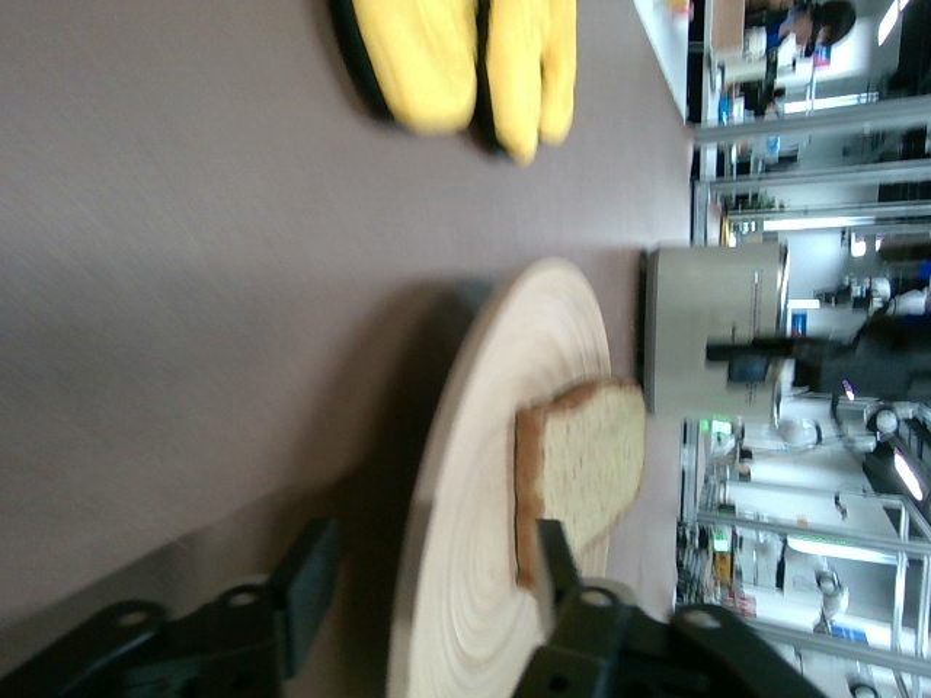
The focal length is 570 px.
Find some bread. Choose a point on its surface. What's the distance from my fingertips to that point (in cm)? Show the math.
Where the fingertips would meet: at (434, 568), depth ≈ 16.4 cm
Bread: at (579, 442), depth ≈ 35.2 cm
Forward = object depth - fingertip depth = 35.2 - 16.4 = 18.8 cm
Right of the fingertips ≈ 7.9 cm
Down from the fingertips ≈ -0.8 cm
Distance = sqrt(forward^2 + right^2 + down^2) = sqrt(18.8^2 + 7.9^2 + (-0.8)^2) = 20.4 cm
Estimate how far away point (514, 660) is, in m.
0.340
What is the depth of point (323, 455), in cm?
19.8
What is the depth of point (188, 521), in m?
0.150
